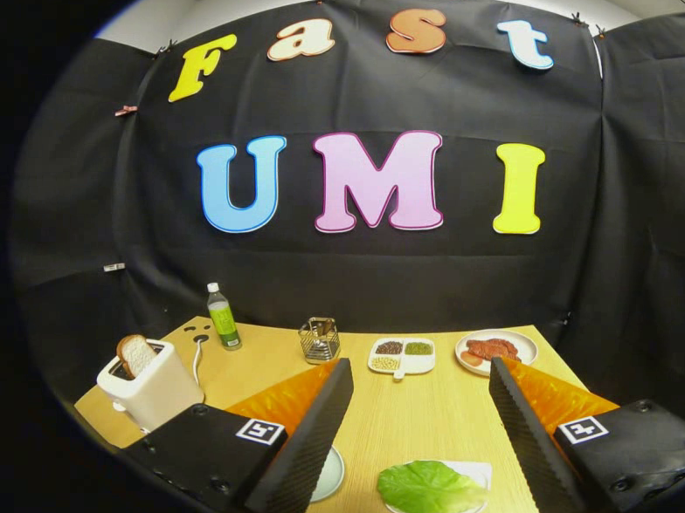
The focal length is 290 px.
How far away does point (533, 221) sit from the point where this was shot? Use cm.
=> 69.6 cm.
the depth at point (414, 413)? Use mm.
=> 440 mm.
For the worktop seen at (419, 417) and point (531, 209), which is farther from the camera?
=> Point (531, 209).
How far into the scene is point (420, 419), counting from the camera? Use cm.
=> 42.3 cm.
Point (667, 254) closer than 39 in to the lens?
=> Yes.
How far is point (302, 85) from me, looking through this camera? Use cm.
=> 73.0 cm.
